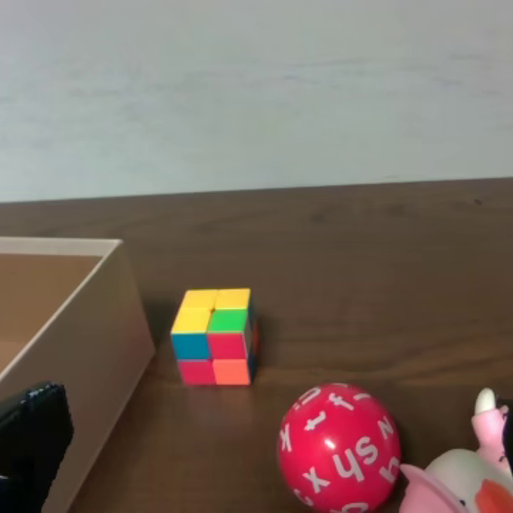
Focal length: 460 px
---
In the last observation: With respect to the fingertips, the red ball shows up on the right side of the frame.
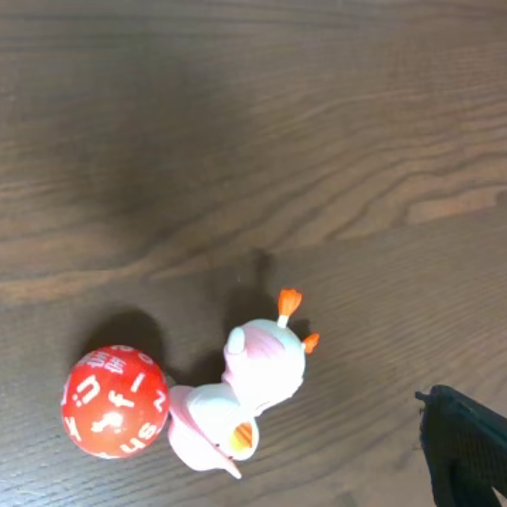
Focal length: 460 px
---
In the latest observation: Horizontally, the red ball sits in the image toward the left.
